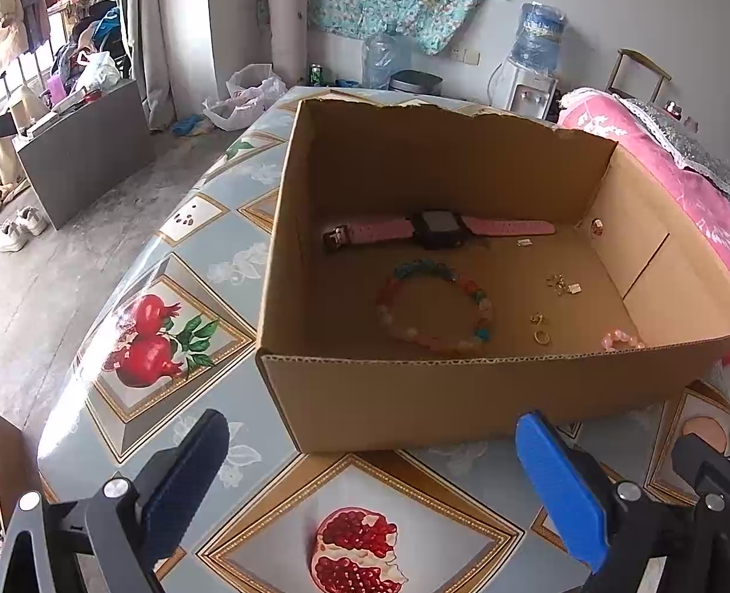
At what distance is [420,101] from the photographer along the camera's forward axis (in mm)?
553

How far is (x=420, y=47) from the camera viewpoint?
63.93 inches

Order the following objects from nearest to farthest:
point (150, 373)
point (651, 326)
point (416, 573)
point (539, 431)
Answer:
1. point (539, 431)
2. point (416, 573)
3. point (150, 373)
4. point (651, 326)

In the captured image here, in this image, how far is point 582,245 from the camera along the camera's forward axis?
32.3cm

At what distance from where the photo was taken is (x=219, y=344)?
232mm

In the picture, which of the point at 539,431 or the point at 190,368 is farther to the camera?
the point at 190,368

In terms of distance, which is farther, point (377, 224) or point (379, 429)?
point (377, 224)

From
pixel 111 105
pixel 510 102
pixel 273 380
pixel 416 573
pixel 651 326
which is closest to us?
pixel 273 380

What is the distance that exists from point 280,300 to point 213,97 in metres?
1.802

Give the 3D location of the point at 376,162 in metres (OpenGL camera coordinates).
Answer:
(0.010, 0.110, -0.279)

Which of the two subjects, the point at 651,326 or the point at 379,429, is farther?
the point at 651,326

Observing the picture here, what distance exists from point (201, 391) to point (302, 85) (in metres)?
2.006

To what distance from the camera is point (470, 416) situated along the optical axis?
0.151 metres

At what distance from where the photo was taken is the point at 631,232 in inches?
10.27

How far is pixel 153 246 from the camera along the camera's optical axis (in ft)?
0.961

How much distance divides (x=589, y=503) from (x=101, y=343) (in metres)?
0.307

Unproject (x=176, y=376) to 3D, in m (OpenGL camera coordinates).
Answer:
(-0.128, -0.052, -0.213)

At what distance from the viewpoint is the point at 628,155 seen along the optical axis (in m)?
0.248

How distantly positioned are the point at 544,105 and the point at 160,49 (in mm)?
2014

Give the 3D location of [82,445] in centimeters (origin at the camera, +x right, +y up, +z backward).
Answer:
(-19.4, -9.8, -17.0)

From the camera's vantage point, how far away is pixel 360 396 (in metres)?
0.125

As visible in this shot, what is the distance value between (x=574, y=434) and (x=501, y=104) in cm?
203.8

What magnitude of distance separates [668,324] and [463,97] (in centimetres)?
207.3
